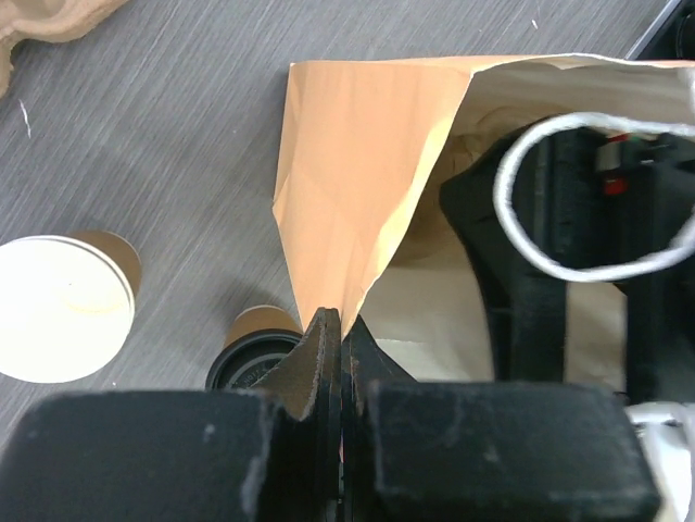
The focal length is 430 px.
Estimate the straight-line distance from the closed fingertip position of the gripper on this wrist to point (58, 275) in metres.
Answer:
0.189

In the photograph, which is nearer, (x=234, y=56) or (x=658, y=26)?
(x=234, y=56)

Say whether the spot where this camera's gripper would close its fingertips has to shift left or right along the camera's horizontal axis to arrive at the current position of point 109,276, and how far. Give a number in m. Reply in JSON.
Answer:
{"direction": "left", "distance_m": 0.138}

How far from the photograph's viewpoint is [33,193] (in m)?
0.319

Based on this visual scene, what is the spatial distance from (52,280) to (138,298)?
0.382ft

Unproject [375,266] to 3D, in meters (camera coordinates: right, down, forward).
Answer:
(0.008, 0.001, 0.120)

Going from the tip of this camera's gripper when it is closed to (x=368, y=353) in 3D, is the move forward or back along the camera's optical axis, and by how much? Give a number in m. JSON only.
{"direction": "back", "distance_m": 0.050}

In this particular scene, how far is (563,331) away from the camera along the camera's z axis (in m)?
0.141

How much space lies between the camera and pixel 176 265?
0.359 meters

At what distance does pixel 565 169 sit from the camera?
0.454 feet

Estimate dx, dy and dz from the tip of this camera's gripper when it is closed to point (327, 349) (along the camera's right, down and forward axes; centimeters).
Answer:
(-0.2, 0.2, -4.8)

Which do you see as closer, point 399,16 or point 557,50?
point 399,16

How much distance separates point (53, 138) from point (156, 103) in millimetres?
79

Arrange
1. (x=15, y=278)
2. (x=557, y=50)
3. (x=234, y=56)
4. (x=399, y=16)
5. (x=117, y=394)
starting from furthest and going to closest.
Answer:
(x=557, y=50) → (x=399, y=16) → (x=234, y=56) → (x=15, y=278) → (x=117, y=394)

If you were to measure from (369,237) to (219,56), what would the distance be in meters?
0.270

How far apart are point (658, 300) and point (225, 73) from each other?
319 mm

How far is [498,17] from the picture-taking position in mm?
369

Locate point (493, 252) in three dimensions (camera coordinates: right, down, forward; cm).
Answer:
(5.7, -0.4, 16.8)

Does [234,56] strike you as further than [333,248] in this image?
Yes

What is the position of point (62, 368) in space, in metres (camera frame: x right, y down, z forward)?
(-0.174, 0.064, 0.257)

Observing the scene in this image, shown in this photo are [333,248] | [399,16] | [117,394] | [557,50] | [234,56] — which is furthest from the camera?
[557,50]

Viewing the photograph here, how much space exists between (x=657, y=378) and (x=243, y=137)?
0.313m

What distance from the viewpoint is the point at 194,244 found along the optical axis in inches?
14.08

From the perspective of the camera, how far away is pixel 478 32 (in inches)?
14.49

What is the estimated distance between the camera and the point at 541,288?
0.456 ft

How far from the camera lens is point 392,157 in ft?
0.406

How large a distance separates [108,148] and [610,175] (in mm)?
332
